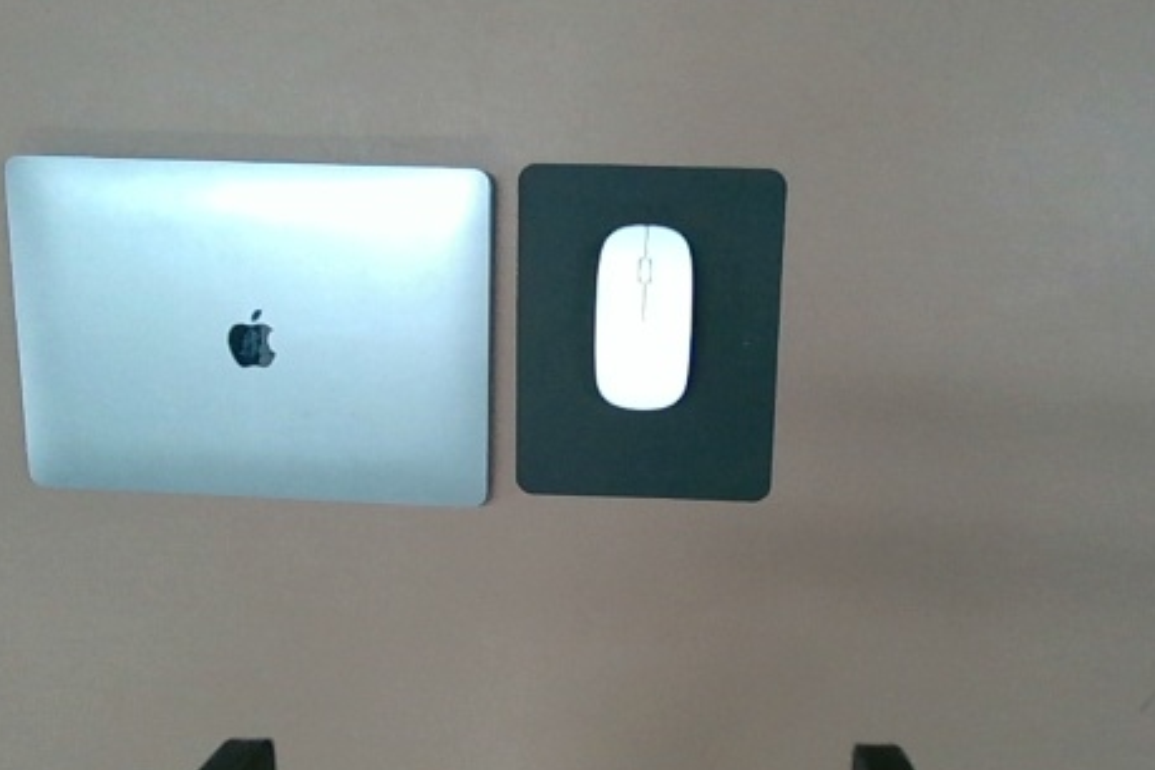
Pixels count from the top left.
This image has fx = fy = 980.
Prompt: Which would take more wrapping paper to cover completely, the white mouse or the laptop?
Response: the laptop

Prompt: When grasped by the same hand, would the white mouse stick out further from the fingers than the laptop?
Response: no

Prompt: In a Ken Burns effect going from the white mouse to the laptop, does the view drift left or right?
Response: left

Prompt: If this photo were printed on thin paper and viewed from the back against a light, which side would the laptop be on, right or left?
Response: right

